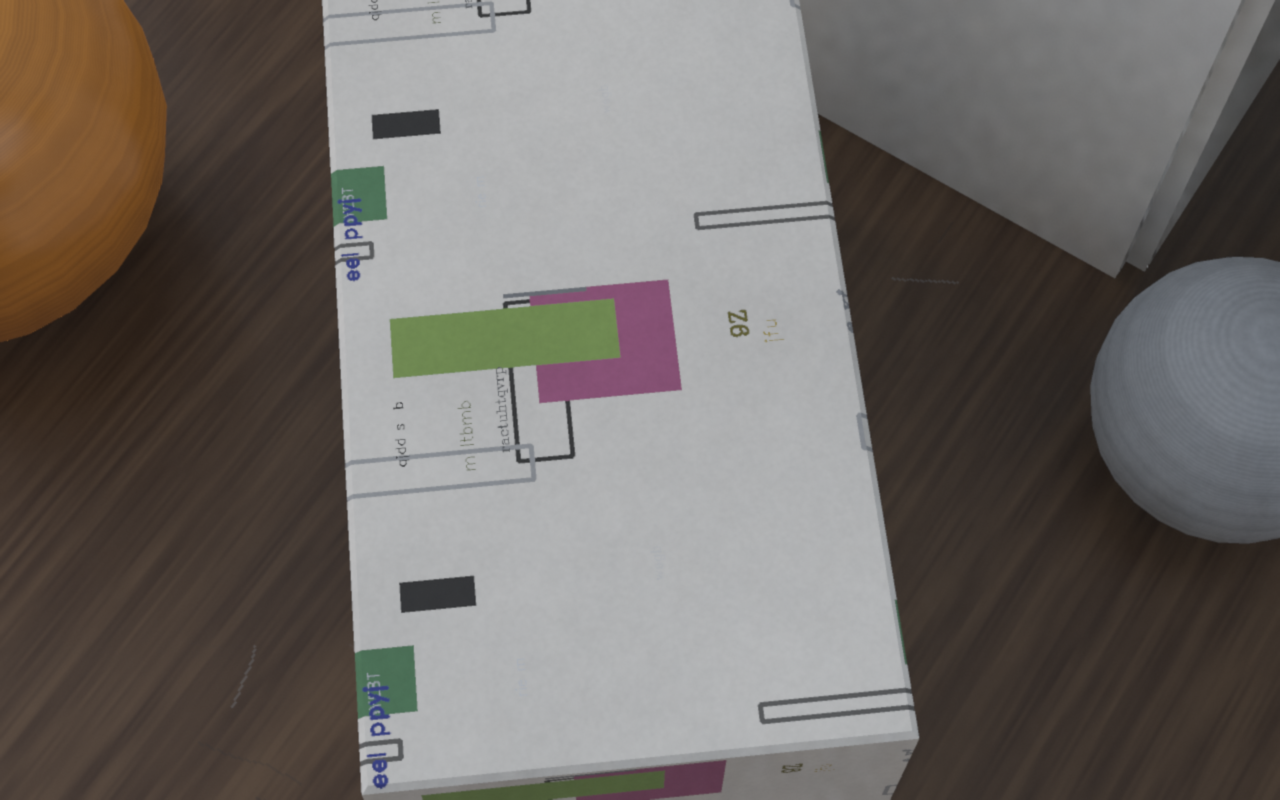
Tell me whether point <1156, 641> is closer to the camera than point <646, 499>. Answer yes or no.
No.

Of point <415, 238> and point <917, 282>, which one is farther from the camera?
Between point <415, 238> and point <917, 282>, the one that lies farther from the camera is point <917, 282>.

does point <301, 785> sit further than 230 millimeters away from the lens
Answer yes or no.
Yes.

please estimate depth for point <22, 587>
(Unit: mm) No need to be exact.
Point <22, 587> sits 322 millimeters from the camera.

